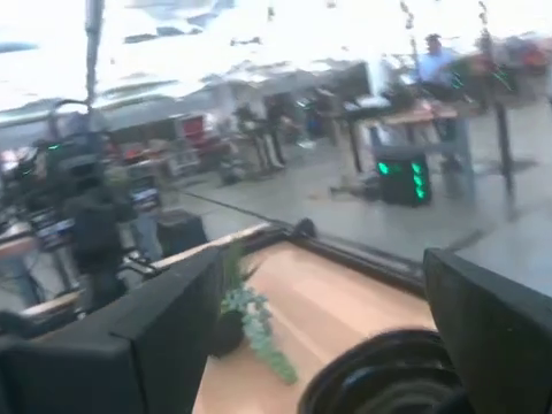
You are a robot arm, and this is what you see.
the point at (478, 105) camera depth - 3.24m.
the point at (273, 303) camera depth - 0.56m.
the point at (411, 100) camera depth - 3.56m.
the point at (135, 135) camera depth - 3.89m.
